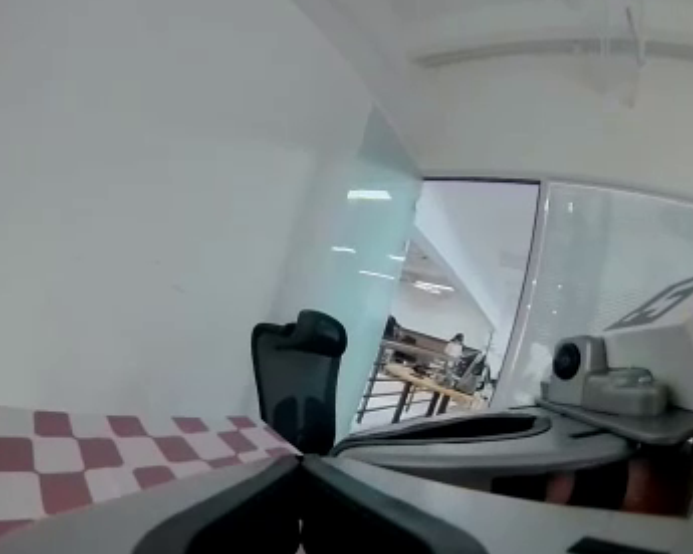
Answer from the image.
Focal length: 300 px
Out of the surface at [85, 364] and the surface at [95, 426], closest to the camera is the surface at [95, 426].
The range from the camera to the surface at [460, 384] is 256.8 cm.
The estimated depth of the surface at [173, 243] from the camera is 104.0 cm.
